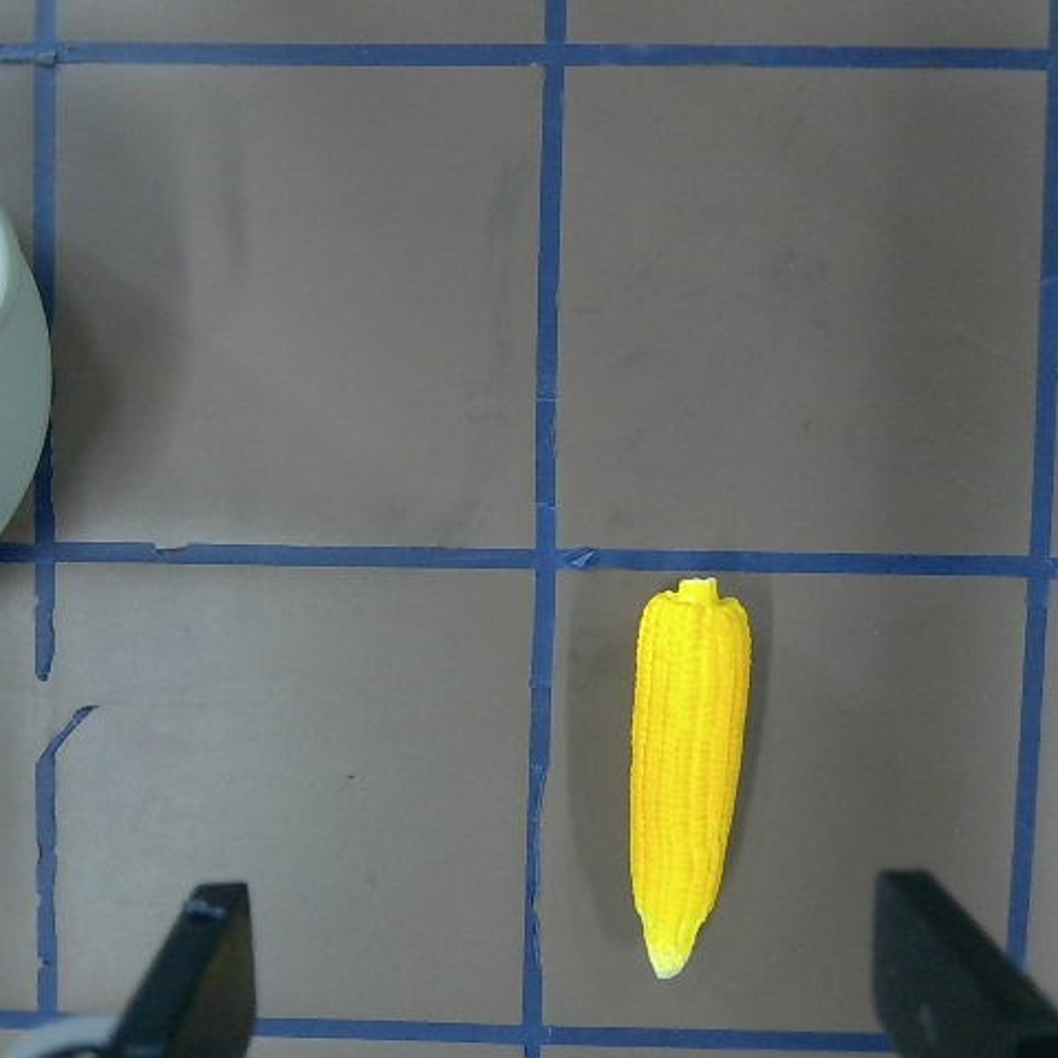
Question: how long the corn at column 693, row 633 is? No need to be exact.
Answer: ~19 cm.

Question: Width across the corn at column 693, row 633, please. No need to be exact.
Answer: ~5 cm.

